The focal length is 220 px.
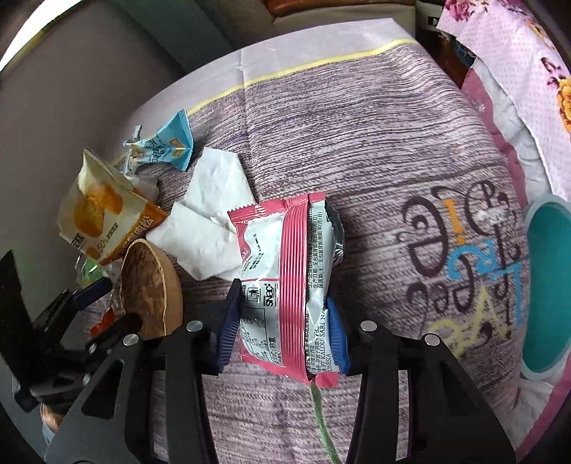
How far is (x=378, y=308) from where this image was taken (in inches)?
4.80

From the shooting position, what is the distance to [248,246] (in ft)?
0.420

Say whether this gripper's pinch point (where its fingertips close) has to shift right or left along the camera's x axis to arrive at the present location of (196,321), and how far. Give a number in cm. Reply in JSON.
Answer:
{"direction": "left", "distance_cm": 3.6}

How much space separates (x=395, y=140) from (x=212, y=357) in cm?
17.8

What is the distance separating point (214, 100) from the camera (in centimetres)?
23.1

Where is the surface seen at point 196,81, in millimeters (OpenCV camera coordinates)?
(-135, -234, 271)

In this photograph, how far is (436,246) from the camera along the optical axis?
118mm

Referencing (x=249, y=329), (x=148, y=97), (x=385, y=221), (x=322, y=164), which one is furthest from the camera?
(x=148, y=97)

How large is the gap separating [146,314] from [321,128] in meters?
0.238

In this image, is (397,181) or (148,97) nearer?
(397,181)

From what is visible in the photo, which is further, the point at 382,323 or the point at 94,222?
the point at 94,222

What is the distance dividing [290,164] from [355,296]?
0.108 meters

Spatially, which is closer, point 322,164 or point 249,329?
point 249,329

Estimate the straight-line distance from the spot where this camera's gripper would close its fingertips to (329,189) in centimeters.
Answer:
7.6

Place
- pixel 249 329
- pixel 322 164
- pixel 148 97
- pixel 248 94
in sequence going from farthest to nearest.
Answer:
pixel 148 97 → pixel 248 94 → pixel 322 164 → pixel 249 329

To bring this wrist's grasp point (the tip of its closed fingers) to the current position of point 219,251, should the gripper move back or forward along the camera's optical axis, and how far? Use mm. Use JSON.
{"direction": "forward", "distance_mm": 26}

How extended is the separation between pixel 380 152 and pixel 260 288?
127 millimetres

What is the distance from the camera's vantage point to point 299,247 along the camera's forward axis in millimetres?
111

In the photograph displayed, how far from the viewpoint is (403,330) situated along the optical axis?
4.43 inches

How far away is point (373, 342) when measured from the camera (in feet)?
0.219

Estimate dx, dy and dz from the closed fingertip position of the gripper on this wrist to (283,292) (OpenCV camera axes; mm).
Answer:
(-1, -6, -25)

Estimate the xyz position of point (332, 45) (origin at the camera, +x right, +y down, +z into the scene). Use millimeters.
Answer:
(64, -233, 199)

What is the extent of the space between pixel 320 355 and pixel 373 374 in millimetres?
46

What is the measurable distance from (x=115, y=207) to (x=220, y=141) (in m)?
0.126

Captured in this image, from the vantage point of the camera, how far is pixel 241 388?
0.132 metres

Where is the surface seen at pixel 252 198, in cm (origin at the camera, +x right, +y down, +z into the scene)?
(-2.3, -2.4, 16.6)

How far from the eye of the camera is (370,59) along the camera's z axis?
0.572 ft
